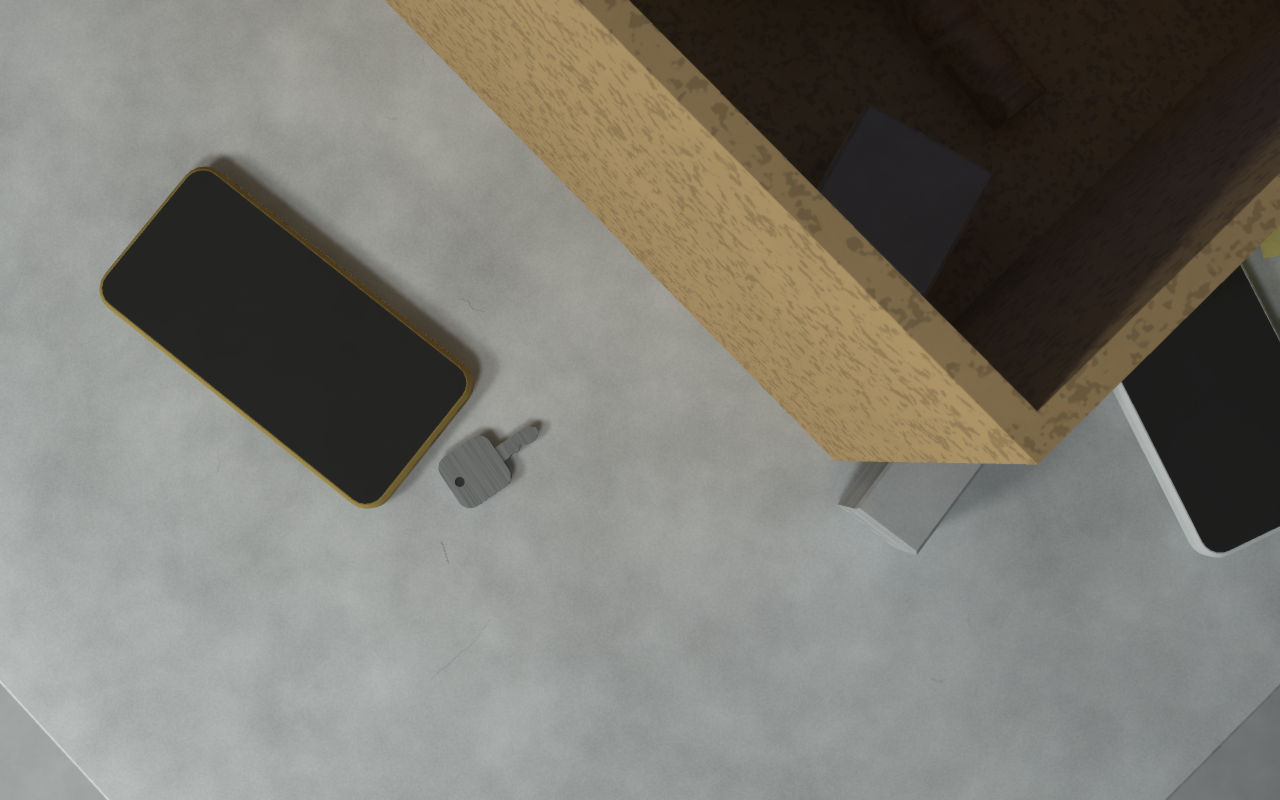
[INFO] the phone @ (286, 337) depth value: 42cm
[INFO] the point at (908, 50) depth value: 43cm
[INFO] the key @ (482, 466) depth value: 42cm
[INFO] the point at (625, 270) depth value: 43cm
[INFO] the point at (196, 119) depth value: 43cm
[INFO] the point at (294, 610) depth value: 42cm
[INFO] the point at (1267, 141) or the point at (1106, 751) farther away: The point at (1106, 751)
